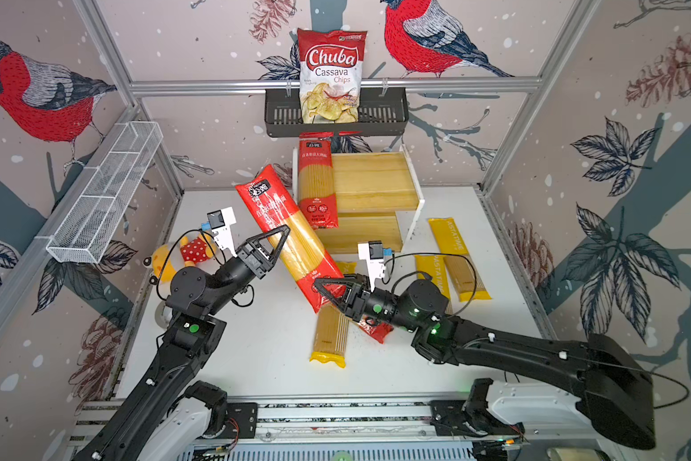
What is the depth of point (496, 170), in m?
1.201
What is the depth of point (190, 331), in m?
0.540
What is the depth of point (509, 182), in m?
1.214
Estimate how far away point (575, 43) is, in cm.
84.5
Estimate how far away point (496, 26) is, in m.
0.851
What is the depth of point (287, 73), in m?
0.956
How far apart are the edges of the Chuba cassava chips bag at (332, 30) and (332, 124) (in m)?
0.243
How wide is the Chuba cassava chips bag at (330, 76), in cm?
17.0
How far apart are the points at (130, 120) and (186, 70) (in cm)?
21.6
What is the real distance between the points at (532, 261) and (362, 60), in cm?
80.9
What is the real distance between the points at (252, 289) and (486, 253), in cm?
80.3
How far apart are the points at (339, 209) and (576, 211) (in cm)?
62.9
